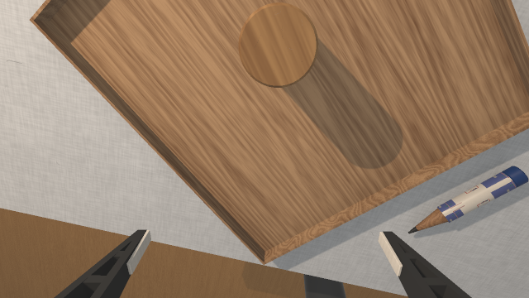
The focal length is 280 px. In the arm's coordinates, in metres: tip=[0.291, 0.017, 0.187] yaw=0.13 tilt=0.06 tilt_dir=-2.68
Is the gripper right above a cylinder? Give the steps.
Cylinder: at (278, 45)
Where the gripper would land: (274, 126)
Offset right in the image ≈ 0.002 m
Offset up in the image ≈ 0.072 m
Image right, in the arm's axes = (cos(yaw), sin(yaw)) = (cos(0.13), sin(0.13)) = (0.992, 0.130)
Image up, in the arm's axes = (-sin(yaw), cos(yaw)) = (-0.130, 0.992)
Move = offset right × image right + offset up × image up = 0.002 × (0.992, 0.130) + 0.072 × (-0.130, 0.992) = (-0.007, 0.072) m
New position = tip + move = (0.291, 0.017) + (-0.007, 0.072) = (0.284, 0.089) m
Length of the move = √((-0.007)² + 0.072²) = 0.072 m
Lined up (within 0.02 m)? 0.072 ≥ 0.02, so no
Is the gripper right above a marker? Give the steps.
Marker: at (474, 198)
Where the gripper would land: (274, 126)
Offset right in the image ≈ 0.186 m
Offset up in the image ≈ -0.061 m
Image right, in the arm's axes = (cos(yaw), sin(yaw)) = (cos(0.13), sin(0.13)) = (0.992, 0.130)
Image up, in the arm's axes = (-sin(yaw), cos(yaw)) = (-0.130, 0.992)
Move = offset right × image right + offset up × image up = 0.186 × (0.992, 0.130) + (-0.061) × (-0.130, 0.992) = (0.192, -0.036) m
New position = tip + move = (0.291, 0.017) + (0.192, -0.036) = (0.483, -0.019) m
Length of the move = √(0.192² + (-0.036)²) = 0.195 m
Lined up (within 0.02 m)? 0.195 ≥ 0.02, so no
